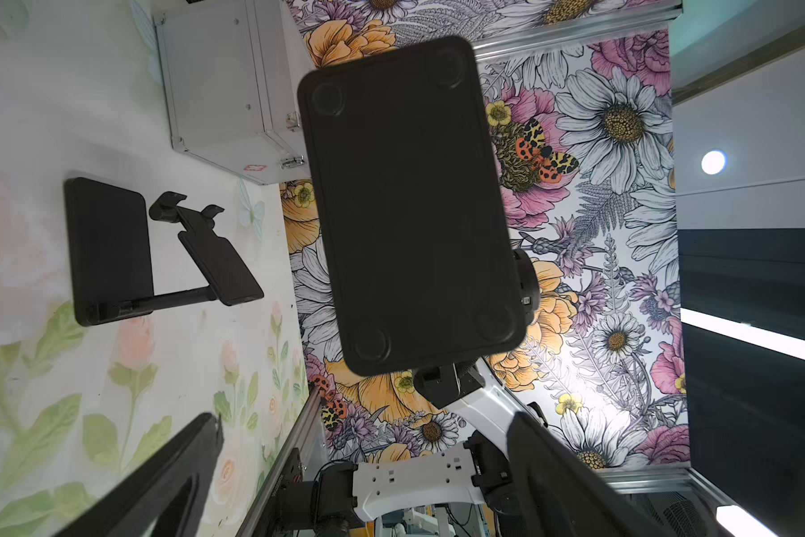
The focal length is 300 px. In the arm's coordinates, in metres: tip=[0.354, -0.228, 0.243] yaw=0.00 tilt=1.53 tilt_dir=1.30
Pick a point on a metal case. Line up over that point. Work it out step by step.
Metal case: at (225, 84)
Going straight down, the gripper lands: left of the picture
Error right in the picture ≈ -0.028 m, after correcting for the viewing angle (in raw pixels, the point is right of the landing spot)
Error up in the picture ≈ 0.366 m
Picture right, in the arm's axes = (cos(yaw), sin(yaw)) = (cos(0.00), sin(0.00)) = (1.000, 0.000)
Picture up, in the arm's axes = (-sin(yaw), cos(yaw)) = (0.000, 1.000)
Move = error right × picture right + error up × picture up = -0.028 × (1.000, 0.000) + 0.366 × (0.000, 1.000) = (-0.028, 0.366) m
Goal = tip + move = (0.354, -0.228) + (-0.028, 0.366) = (0.326, 0.138) m
Distance to move = √((-0.028)² + 0.366²) = 0.367 m
Already lined up (within 0.02 m)? 0.367 ≥ 0.02, so no
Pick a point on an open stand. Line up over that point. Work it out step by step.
Open stand: at (108, 250)
Going straight down, the gripper lands: left of the picture
Error right in the picture ≈ 0.038 m
Error up in the picture ≈ 0.165 m
Picture right, in the arm's axes = (cos(yaw), sin(yaw)) = (cos(0.00), sin(0.00)) = (1.000, 0.000)
Picture up, in the arm's axes = (-sin(yaw), cos(yaw)) = (0.000, 1.000)
Move = error right × picture right + error up × picture up = 0.038 × (1.000, 0.000) + 0.165 × (0.000, 1.000) = (0.038, 0.165) m
Goal = tip + move = (0.354, -0.228) + (0.038, 0.165) = (0.392, -0.063) m
Distance to move = √(0.038² + 0.165²) = 0.169 m
Already lined up (within 0.02 m)? 0.169 ≥ 0.02, so no
